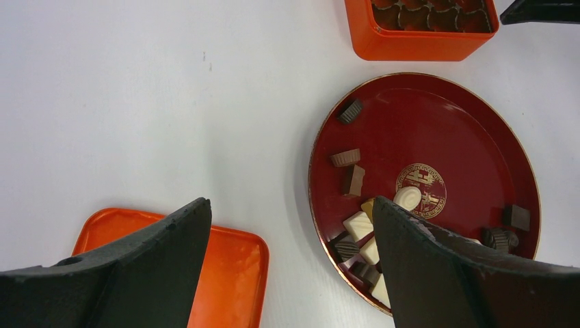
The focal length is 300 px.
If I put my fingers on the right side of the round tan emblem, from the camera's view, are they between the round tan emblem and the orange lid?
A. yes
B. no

B.

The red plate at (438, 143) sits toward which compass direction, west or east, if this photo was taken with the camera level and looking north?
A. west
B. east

B.

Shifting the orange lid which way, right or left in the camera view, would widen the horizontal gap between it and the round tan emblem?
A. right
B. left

B.

